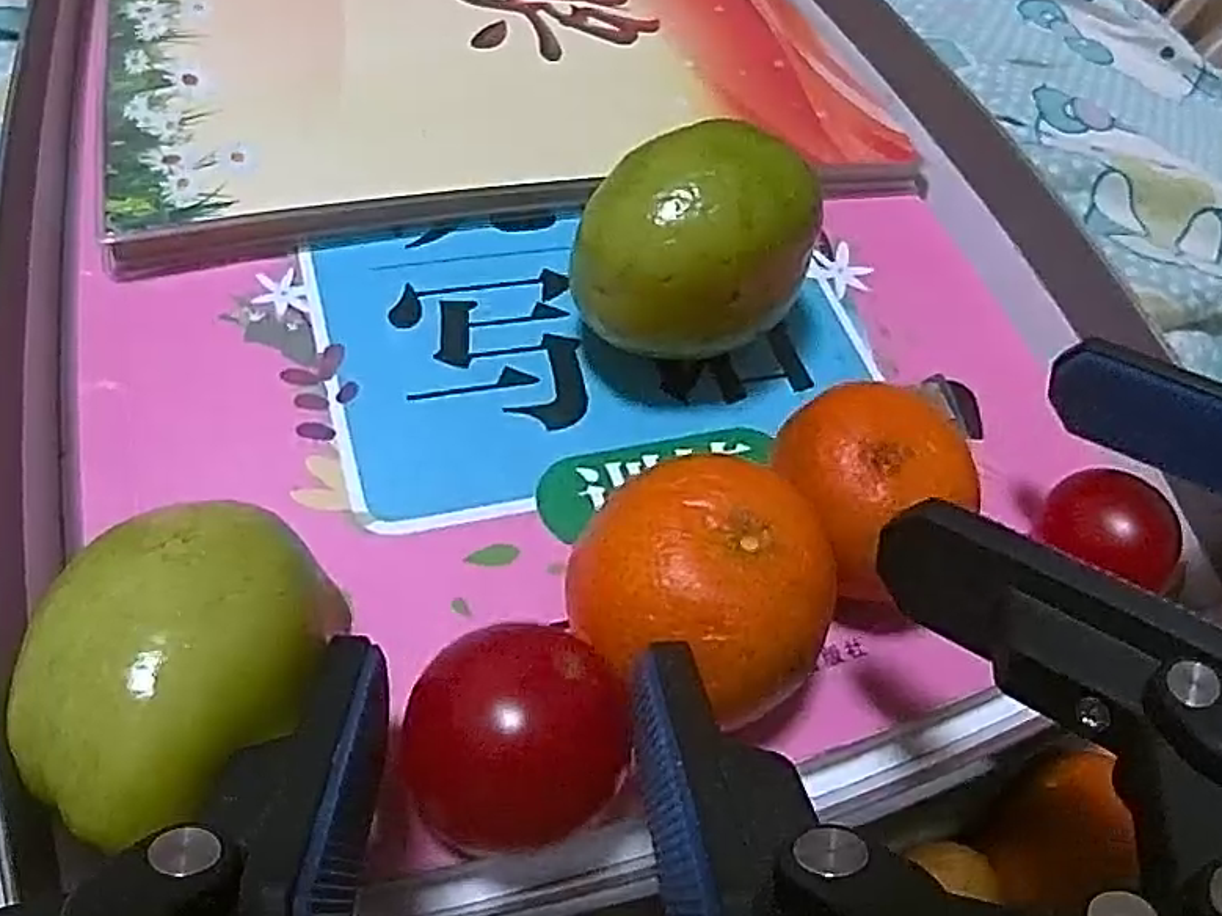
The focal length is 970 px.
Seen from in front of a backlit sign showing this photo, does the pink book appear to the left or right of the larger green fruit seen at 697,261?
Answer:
left
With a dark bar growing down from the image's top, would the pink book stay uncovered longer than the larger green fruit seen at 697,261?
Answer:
yes
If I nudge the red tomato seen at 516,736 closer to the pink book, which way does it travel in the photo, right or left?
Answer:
left
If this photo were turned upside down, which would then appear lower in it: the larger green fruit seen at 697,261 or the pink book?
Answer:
the larger green fruit
